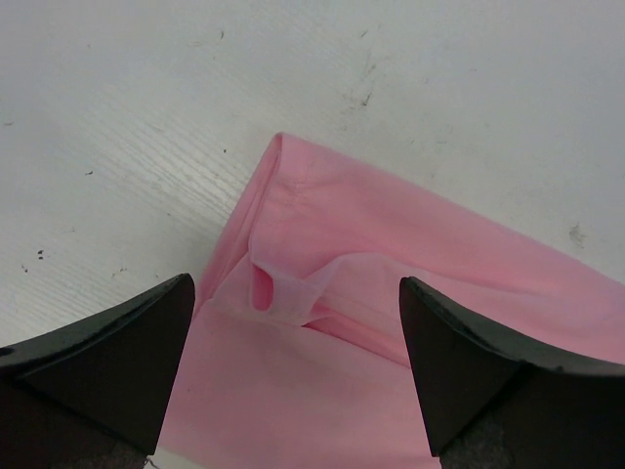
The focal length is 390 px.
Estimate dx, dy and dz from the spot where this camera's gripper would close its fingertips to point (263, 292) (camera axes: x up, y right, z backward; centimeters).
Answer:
(-1.4, -2.3, -7.7)

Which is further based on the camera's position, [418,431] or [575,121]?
[575,121]

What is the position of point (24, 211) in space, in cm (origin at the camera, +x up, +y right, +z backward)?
(1.5, -15.4, -20.5)

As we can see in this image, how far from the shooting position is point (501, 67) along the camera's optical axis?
0.884 ft

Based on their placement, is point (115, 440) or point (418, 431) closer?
point (115, 440)

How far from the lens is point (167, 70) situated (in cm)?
22.0

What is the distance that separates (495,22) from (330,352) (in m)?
0.254

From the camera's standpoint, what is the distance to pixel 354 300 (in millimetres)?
240

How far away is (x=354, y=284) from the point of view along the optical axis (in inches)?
9.49

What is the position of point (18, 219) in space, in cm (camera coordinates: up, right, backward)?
(1.1, -15.7, -20.4)

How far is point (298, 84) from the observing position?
238 millimetres

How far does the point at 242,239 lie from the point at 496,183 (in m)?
0.182

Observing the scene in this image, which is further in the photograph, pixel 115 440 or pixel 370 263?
pixel 370 263

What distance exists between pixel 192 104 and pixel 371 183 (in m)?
0.119

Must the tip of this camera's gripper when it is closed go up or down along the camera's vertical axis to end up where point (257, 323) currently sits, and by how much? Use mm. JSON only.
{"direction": "down", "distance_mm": 34}

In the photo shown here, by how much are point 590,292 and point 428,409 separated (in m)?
0.251

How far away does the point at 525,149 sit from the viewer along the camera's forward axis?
0.276 meters

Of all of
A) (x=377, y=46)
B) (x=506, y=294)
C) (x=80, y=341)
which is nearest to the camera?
(x=80, y=341)

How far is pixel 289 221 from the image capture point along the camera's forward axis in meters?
0.237

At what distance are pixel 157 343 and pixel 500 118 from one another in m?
0.265

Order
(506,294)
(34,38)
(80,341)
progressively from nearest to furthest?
1. (80,341)
2. (34,38)
3. (506,294)

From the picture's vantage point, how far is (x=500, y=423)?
0.071 meters

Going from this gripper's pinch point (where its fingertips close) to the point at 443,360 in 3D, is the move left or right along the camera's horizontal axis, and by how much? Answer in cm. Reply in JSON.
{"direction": "right", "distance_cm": 4.0}

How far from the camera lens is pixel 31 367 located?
0.211ft

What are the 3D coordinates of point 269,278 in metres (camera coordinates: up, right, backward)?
(-0.024, -0.024, -0.227)

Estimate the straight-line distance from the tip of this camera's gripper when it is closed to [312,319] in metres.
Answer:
0.093

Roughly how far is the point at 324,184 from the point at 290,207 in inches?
1.06
